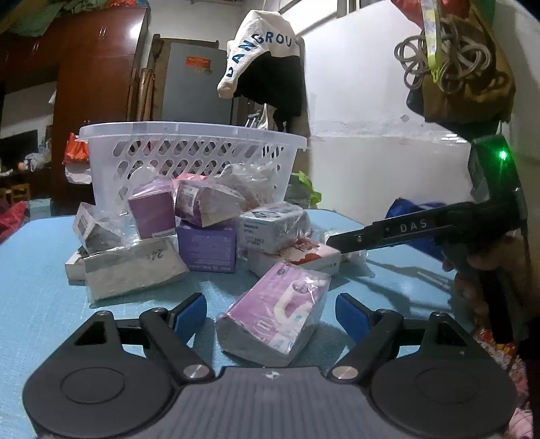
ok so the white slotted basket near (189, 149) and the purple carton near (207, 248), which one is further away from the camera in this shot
white slotted basket
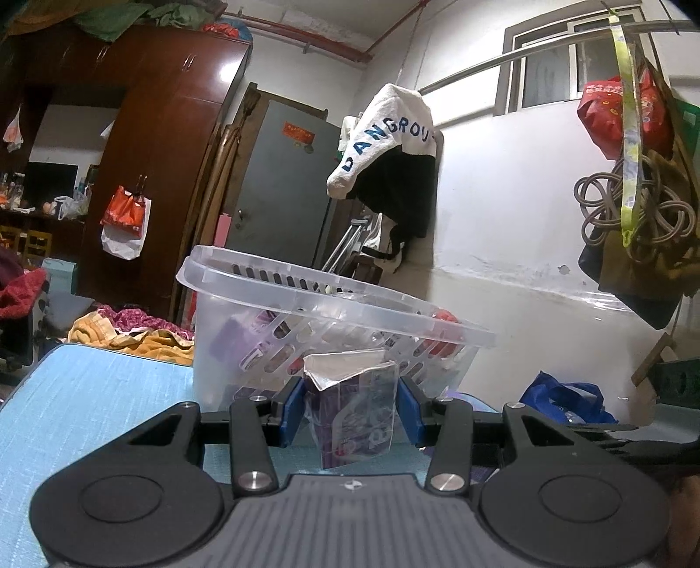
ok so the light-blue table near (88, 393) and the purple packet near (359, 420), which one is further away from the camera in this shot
light-blue table
